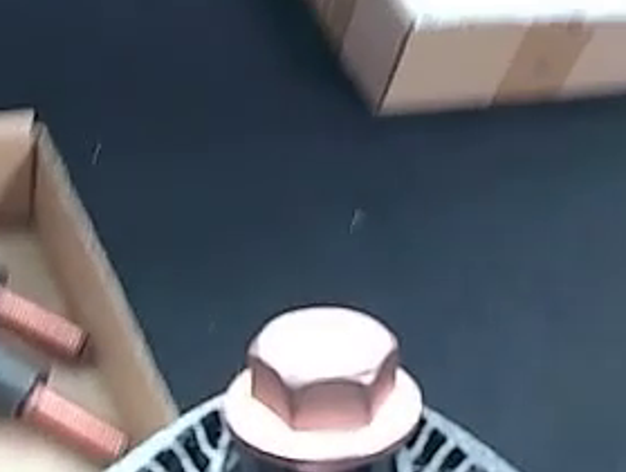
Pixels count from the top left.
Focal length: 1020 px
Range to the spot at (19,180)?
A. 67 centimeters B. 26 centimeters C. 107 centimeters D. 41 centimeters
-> D
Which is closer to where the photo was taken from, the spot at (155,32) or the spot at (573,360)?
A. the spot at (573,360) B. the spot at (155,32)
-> A
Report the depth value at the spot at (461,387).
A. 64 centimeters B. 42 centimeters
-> B
